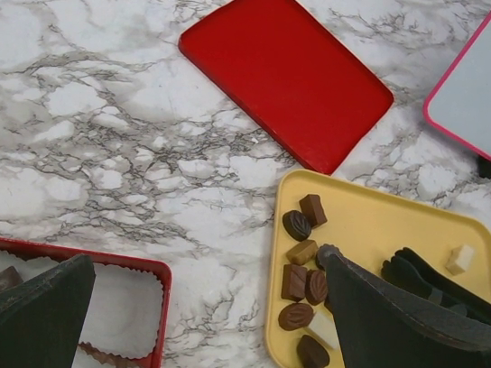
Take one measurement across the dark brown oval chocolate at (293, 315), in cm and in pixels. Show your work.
Physical size ≈ 3.5 cm
Endpoints: (278, 321), (312, 310)
Size in the image = √((312 - 278)² + (321 - 310)²) = 36 px
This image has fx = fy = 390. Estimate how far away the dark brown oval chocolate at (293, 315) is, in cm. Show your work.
Distance = focal length × physical size / size in the image = 390 × 3.5 / 36 = 37.9 cm
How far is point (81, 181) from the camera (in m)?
0.38
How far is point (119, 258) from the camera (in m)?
0.31
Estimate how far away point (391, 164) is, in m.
0.51
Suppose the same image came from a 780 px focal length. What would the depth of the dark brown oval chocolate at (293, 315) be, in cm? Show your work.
Distance = focal length × physical size / size in the image = 780 × 3.5 / 36 = 75.8 cm
